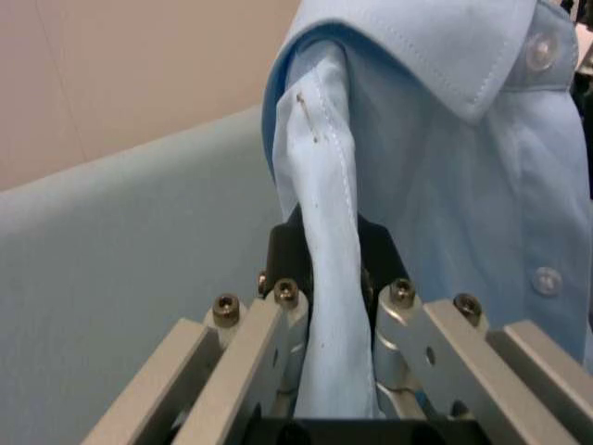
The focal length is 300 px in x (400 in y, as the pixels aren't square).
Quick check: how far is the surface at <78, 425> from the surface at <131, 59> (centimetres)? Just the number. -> 49.7
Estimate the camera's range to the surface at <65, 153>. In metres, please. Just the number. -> 0.545
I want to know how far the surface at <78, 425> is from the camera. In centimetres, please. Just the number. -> 47.4
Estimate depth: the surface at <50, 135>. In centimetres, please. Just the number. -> 53.0
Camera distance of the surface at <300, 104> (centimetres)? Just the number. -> 12.4
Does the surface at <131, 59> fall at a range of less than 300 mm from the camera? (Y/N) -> N
